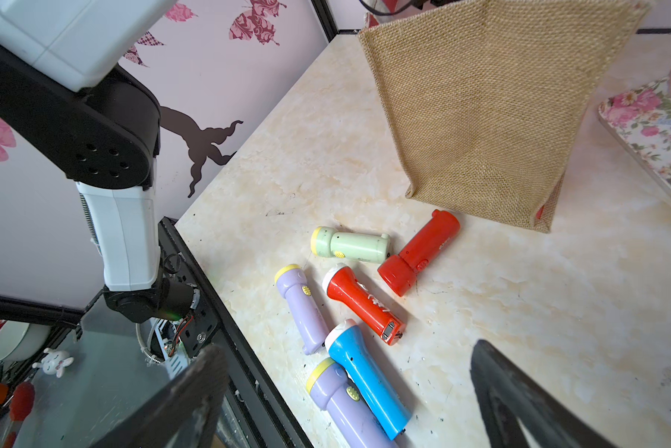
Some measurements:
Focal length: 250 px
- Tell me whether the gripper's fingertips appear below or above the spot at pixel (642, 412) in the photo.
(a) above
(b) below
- a
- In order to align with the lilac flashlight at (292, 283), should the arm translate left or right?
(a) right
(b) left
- b
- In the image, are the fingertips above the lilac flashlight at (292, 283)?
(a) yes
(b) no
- b
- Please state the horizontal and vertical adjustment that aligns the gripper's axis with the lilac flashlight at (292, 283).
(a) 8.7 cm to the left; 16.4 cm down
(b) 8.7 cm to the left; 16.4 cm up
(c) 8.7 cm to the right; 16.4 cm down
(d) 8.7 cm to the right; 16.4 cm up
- a
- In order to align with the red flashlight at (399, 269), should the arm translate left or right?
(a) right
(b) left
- a
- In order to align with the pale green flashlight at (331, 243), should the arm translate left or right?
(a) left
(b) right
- a
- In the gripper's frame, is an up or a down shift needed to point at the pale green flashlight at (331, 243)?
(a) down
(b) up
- a
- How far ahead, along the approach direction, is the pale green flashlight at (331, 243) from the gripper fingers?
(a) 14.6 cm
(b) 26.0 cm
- b
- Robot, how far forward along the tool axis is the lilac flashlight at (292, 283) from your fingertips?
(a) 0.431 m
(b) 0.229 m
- b
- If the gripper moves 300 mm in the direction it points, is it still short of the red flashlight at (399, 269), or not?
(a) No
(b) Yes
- a
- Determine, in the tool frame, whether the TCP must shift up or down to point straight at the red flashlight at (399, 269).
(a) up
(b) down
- b
